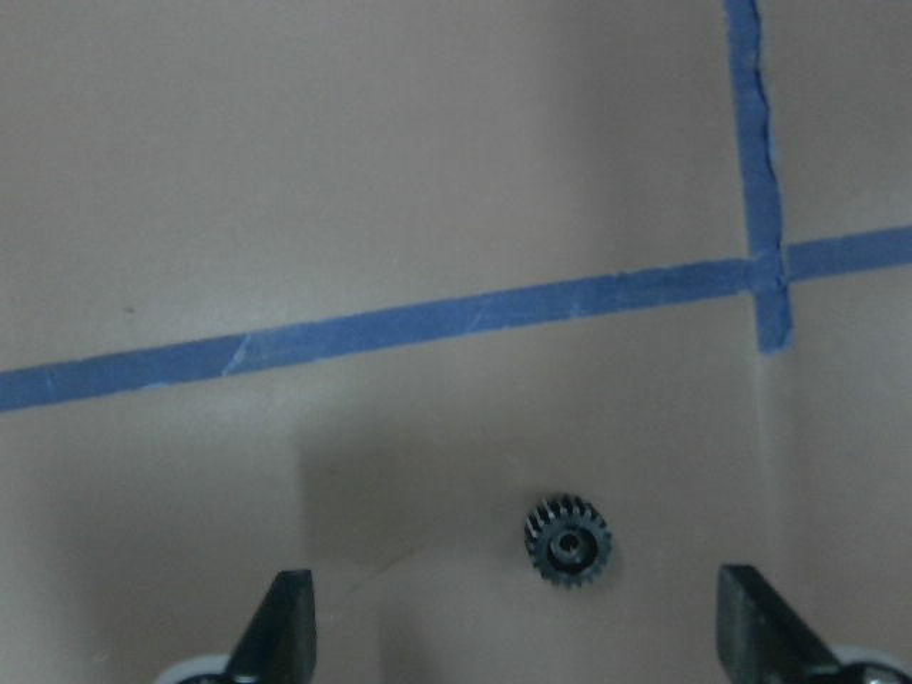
The small black bearing gear located at [567, 537] on the left side of the tool? True or false?

False

Distance of the small black bearing gear located at [567, 537] from the lens? No need to be exact.

0.18 meters

